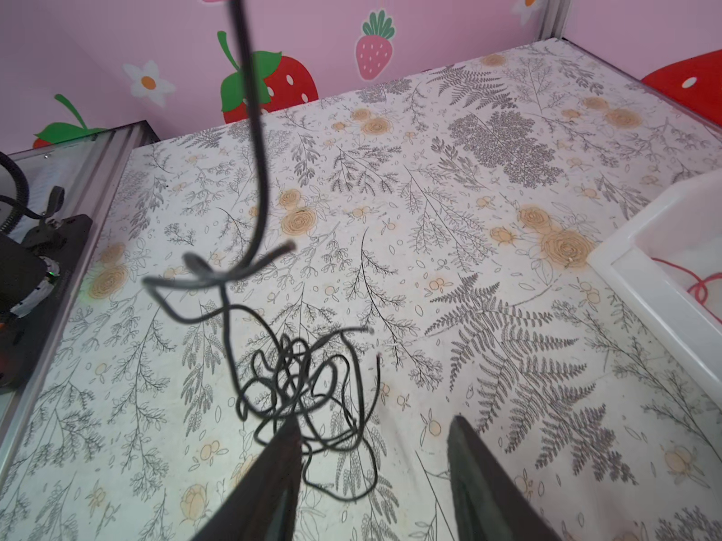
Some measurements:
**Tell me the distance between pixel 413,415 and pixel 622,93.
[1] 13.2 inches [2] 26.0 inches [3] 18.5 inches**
3

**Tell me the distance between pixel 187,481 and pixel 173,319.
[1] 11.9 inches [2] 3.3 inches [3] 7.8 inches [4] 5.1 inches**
4

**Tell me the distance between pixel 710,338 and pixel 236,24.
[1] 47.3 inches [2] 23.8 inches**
2

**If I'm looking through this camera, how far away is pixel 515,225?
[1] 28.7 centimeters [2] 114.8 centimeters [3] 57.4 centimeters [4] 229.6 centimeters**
1

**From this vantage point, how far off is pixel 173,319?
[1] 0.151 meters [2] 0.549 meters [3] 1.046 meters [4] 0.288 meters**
4

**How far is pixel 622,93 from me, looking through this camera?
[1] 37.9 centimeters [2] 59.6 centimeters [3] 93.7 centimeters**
1

